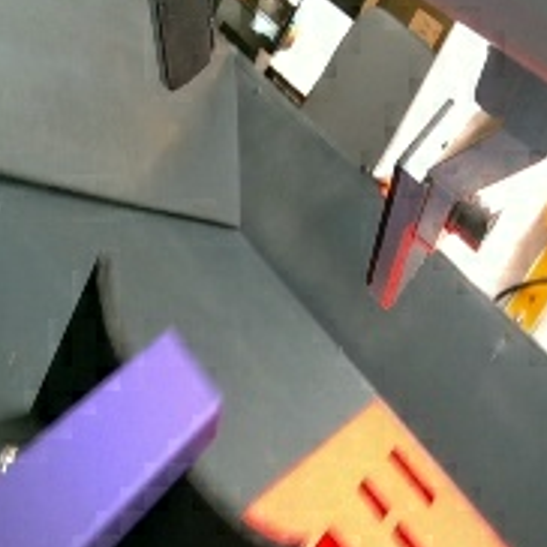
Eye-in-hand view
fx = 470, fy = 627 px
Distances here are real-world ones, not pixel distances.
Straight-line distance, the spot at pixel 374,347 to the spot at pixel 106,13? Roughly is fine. approx. 407 mm
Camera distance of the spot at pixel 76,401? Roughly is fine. approx. 202 mm
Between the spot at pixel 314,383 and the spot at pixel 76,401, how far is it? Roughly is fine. approx. 299 mm
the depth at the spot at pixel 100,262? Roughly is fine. approx. 200 mm
